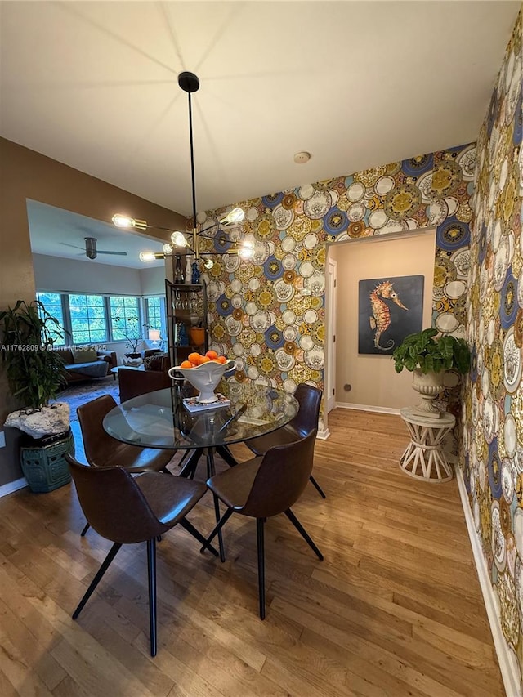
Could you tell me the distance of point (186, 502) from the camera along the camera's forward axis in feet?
4.66

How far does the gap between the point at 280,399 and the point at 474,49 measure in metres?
2.32

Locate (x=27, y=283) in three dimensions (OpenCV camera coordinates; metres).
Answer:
(-1.97, -0.55, 2.38)

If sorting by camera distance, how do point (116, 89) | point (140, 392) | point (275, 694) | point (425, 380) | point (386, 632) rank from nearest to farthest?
point (275, 694) < point (386, 632) < point (116, 89) < point (425, 380) < point (140, 392)

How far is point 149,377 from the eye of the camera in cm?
335

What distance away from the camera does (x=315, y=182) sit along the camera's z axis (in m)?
2.98

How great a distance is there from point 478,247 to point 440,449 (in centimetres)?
162

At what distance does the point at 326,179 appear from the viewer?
9.55 feet

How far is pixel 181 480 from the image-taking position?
5.23ft

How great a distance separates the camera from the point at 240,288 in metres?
3.57

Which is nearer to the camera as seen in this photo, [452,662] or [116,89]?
[452,662]

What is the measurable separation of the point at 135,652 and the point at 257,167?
3.36 m

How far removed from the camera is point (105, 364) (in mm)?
6324

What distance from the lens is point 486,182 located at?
6.11 ft

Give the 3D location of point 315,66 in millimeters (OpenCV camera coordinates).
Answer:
(302, -1589, 1593)

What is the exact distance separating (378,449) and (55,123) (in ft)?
12.8

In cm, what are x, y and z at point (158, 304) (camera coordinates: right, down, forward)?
(-303, -129, 828)

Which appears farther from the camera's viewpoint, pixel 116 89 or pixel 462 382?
pixel 462 382

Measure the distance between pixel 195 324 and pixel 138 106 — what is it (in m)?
2.25

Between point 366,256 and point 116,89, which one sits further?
point 366,256

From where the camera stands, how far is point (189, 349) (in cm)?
372

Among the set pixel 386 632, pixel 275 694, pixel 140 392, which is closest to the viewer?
pixel 275 694

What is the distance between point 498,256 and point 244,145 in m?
2.00
